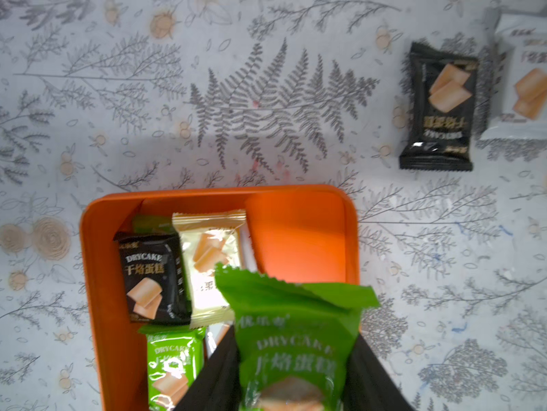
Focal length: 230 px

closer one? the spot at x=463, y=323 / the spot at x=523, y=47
The spot at x=523, y=47
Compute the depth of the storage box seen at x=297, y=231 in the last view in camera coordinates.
Approximately 8 inches
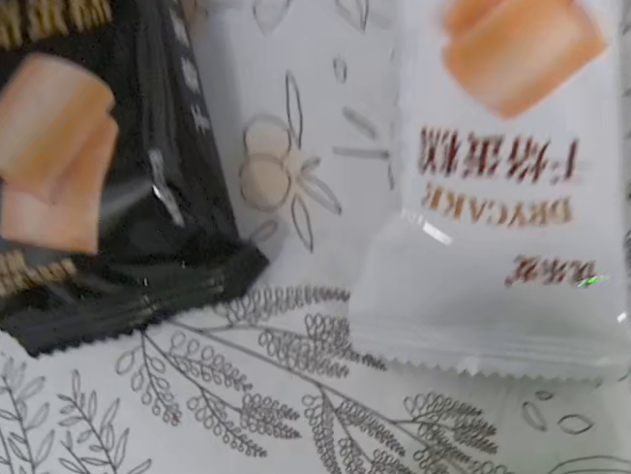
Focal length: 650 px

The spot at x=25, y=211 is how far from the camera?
Approximately 6 inches
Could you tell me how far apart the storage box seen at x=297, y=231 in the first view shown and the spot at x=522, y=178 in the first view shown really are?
Approximately 7 inches
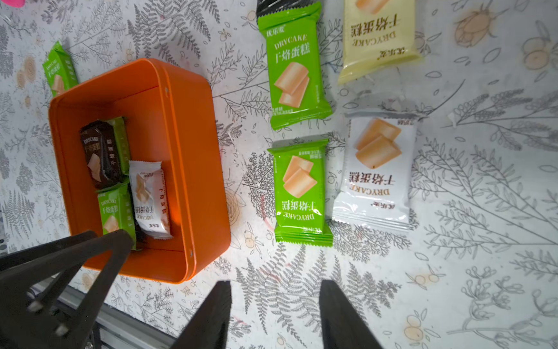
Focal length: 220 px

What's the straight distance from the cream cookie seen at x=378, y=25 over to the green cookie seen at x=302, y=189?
Approximately 5 inches
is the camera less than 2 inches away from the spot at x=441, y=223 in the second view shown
No
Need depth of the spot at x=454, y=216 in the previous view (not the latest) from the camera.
Approximately 5 inches
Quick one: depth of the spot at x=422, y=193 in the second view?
Approximately 5 inches
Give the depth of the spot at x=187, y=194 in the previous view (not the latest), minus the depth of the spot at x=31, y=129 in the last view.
-9 inches
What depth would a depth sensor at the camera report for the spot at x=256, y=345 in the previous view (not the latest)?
Approximately 6 inches
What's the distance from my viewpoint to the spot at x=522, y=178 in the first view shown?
Approximately 7 inches
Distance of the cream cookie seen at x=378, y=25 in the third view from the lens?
Approximately 6 inches
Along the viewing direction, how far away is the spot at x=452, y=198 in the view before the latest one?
Approximately 5 inches
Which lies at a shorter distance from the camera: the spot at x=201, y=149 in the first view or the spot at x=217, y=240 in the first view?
The spot at x=217, y=240 in the first view
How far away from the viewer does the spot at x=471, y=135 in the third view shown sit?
Approximately 6 inches
